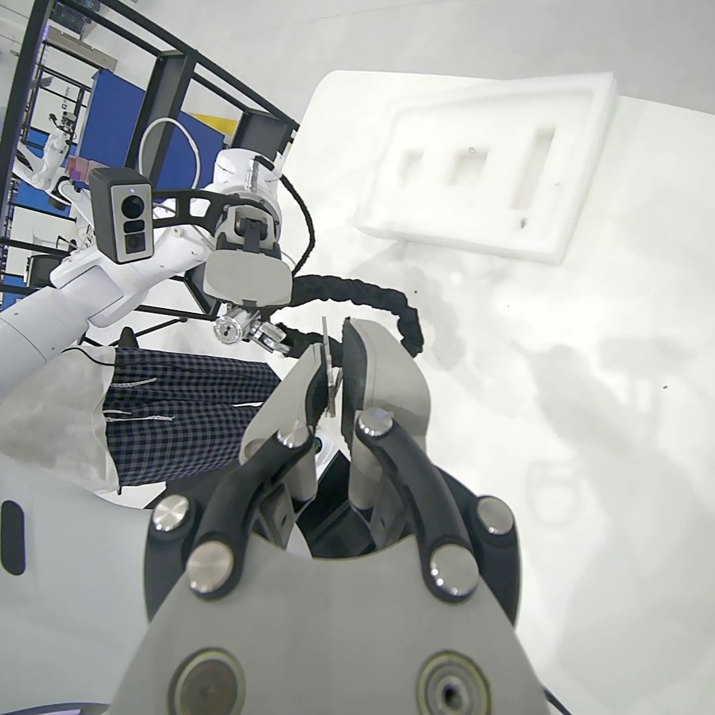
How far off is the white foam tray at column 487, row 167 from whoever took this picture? Approximately 15.8 inches.
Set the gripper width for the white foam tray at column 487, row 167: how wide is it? Maybe 8.4 inches.
